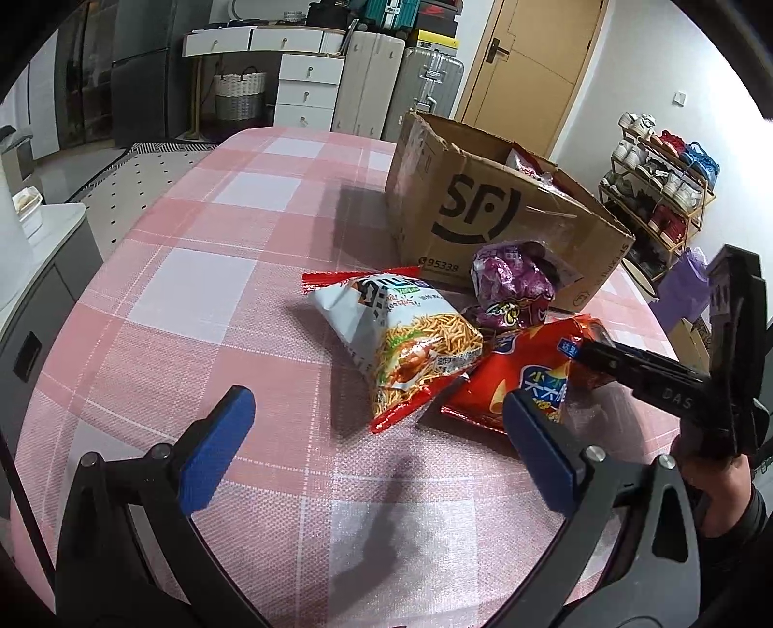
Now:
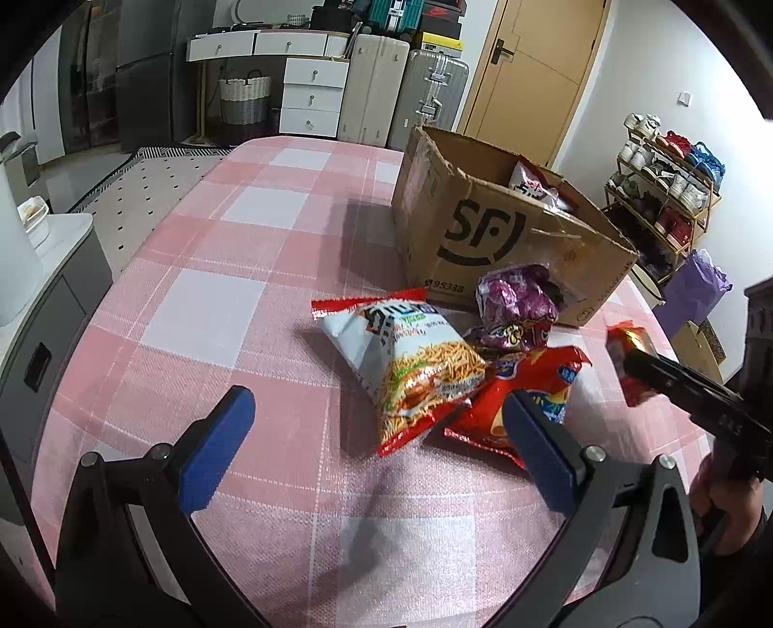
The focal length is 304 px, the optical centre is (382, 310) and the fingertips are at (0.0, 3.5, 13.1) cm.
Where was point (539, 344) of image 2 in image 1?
[536, 323]
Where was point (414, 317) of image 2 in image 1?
[408, 289]
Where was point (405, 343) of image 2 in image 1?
[399, 313]
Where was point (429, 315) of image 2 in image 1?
[423, 289]
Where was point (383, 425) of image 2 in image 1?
[377, 398]
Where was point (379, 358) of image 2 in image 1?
[373, 332]
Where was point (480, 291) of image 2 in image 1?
[476, 267]
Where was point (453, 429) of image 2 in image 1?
[451, 407]
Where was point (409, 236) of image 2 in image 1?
[403, 217]
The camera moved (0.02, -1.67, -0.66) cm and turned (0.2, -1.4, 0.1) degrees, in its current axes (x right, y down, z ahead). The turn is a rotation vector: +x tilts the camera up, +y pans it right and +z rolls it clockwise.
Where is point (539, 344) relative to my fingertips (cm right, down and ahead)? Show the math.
Match in image 1: (536, 323)
Lens distortion: too large to triangulate
Depth by eye ≈ 23.1 cm
Right of the camera ≈ 13.3 cm
Down from the camera ≈ 2.9 cm
Offset = (right, down, depth) - fingertips = (13.3, 2.9, 23.1) - (0.0, 3.5, 13.1) = (13.3, -0.6, 10.0) cm
Is that point where the fingertips would close? no
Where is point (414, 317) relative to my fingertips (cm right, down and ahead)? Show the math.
Match in image 1: (408, 289)
Lens distortion: small
Without the rotation = (408, 289) rotated by (-0.2, 1.4, -0.1) degrees = (415, 290)
Parallax in y = 290 - 317 = -27 px
Pixels from centre = 290 - 310 = -20 px
Depth = (focal length * move down - pixels from centre * move ahead) / parallax = (304 * (-1.67) - (-20) * (-0.66)) / (-27) = (-507.68 - 13.2) / (-27) = -520.88 / (-27) = 19.3 cm
Right of the camera = (x - centre x) * depth / focal length = (414 - 382) * 19.3 / 304 = 2.0 cm
Down from the camera = (y - centre y) * depth / focal length = (317 - 310) * 19.3 / 304 = 0.4 cm
Offset = (right, down, depth) - fingertips = (2.0, 0.4, 19.3) - (0.0, 3.5, 13.1) = (2.0, -3.1, 6.2) cm
Is that point where the fingertips would close? no
